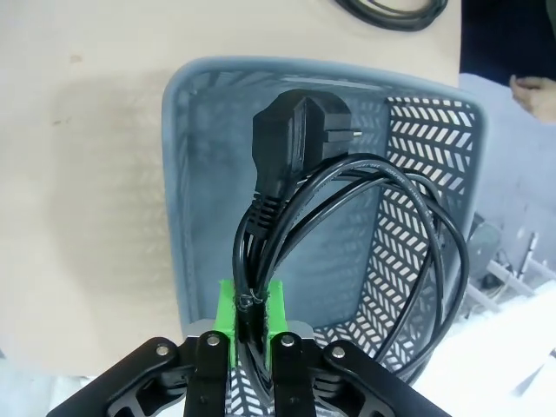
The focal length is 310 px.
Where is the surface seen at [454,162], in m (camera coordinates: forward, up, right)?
(0.229, 0.043, 0.145)

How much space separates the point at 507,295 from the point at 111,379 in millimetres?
2916

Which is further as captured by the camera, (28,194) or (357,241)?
(357,241)

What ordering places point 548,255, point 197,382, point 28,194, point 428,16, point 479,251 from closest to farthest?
point 197,382
point 28,194
point 428,16
point 479,251
point 548,255

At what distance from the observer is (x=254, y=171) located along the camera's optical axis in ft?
0.941

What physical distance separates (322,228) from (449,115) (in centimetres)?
17.1

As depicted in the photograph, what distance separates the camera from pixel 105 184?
0.256 m

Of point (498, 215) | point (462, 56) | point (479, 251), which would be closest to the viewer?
point (462, 56)

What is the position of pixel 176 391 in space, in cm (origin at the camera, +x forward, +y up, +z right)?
(9.1, -5.9, -3.4)

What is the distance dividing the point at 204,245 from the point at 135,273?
0.263ft

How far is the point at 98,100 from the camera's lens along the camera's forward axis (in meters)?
0.228

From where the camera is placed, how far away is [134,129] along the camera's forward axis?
247mm

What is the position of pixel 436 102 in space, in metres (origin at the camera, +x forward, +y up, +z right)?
(0.232, 0.096, 0.134)

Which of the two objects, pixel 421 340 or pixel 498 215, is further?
pixel 498 215

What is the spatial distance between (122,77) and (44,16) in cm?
10.6

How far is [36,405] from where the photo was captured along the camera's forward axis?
32.1 cm

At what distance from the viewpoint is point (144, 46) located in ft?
0.730

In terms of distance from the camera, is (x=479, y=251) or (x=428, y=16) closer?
(x=428, y=16)

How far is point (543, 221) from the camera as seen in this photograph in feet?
6.490

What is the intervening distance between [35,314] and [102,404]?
32.0 centimetres

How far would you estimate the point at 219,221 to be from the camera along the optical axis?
0.965ft

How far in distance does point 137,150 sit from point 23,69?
0.466ft

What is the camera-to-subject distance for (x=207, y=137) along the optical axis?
0.263m
